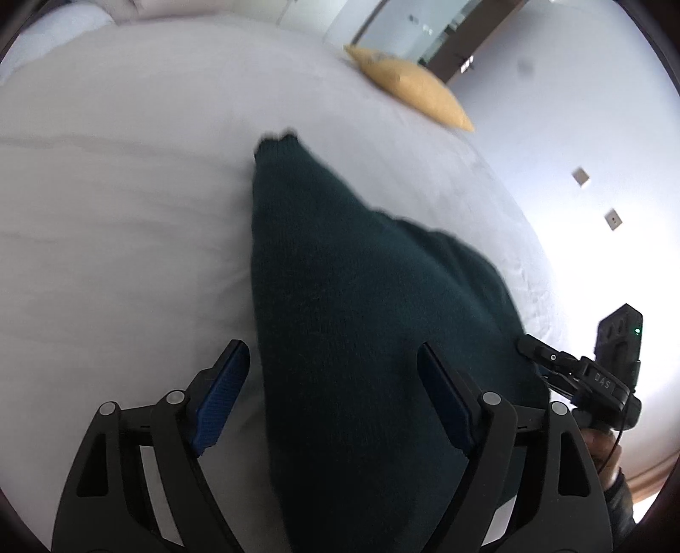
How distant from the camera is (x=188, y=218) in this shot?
0.214 meters

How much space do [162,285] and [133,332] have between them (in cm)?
4.6

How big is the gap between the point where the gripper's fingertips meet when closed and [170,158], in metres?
0.274

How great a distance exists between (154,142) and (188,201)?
0.115 meters

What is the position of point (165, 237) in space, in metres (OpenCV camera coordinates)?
(-0.151, -0.033, 0.194)

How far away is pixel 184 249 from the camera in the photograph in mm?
198

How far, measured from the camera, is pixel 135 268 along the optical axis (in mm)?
167

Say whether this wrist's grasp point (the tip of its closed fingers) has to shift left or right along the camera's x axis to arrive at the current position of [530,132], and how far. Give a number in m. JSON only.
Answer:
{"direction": "right", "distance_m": 1.592}

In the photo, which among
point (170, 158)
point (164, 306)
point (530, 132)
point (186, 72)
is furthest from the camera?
point (530, 132)

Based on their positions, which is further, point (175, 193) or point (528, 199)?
point (528, 199)

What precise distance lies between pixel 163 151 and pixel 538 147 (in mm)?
2343

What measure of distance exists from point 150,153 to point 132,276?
0.528 feet

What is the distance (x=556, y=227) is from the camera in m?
1.367

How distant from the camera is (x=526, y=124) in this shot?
1.539m

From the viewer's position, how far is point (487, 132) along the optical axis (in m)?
1.924

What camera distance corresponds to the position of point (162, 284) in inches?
6.89

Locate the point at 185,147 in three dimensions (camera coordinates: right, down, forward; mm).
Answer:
(-183, -153, 252)

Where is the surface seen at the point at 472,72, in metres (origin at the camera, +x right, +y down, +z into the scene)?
(1.480, -2.233, 1.976)

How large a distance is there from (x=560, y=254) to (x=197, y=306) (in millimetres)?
2005

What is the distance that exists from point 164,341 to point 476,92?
10.177 ft

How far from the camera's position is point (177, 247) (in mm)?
196

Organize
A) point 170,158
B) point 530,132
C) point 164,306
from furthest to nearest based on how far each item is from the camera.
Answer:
point 530,132 → point 170,158 → point 164,306

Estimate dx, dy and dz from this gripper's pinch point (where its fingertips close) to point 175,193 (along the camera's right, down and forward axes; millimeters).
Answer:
(-161, -116, 88)

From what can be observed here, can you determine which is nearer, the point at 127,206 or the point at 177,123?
the point at 127,206

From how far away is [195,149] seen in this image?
259mm

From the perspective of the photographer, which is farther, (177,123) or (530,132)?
(530,132)
